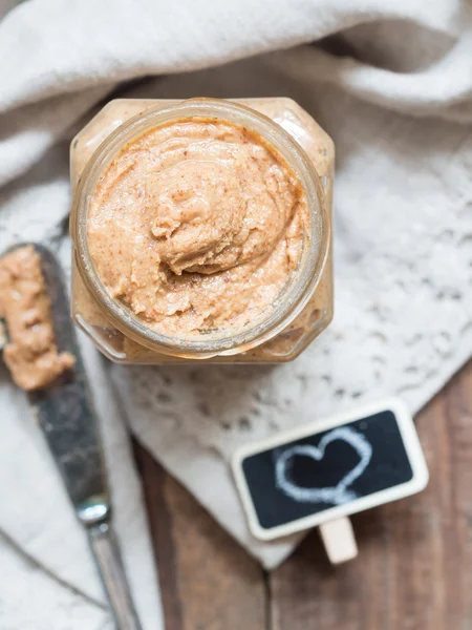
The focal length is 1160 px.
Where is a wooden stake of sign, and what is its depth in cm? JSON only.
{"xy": [339, 540], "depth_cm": 36.7}
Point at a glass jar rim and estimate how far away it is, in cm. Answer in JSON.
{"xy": [287, 294], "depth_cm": 30.5}
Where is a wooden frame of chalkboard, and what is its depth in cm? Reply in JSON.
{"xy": [351, 502], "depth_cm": 36.9}
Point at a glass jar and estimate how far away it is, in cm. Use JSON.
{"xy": [303, 285], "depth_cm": 30.4}
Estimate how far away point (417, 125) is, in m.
0.371
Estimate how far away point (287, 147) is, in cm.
30.5
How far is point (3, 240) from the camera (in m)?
0.368
